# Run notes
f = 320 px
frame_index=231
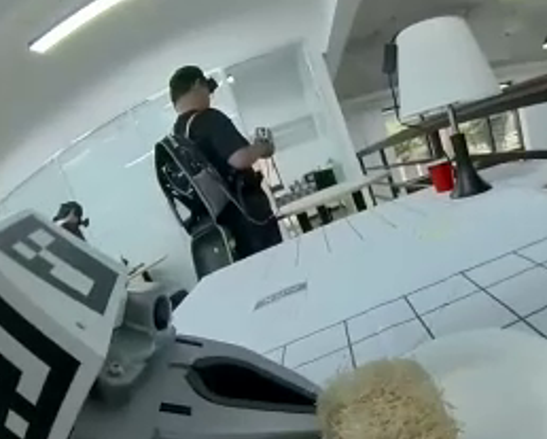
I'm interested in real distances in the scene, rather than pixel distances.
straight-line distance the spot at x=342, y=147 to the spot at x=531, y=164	313 cm
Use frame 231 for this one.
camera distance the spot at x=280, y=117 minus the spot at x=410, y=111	369 cm
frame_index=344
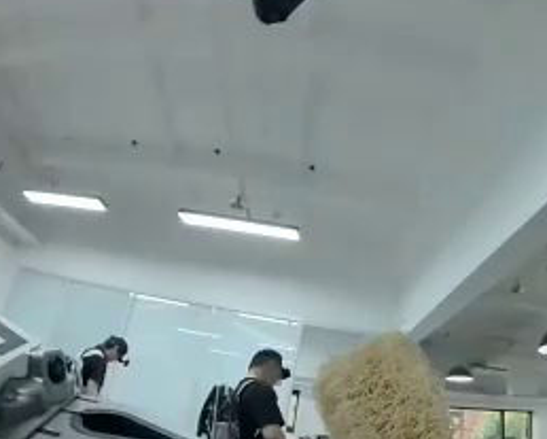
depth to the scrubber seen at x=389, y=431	8 cm
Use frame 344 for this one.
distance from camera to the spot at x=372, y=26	219 cm
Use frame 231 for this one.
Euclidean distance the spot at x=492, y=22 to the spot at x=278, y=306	656 cm
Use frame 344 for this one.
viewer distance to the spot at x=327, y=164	347 cm
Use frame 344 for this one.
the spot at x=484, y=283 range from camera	163 cm
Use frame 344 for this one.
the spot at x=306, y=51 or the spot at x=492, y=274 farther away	the spot at x=306, y=51
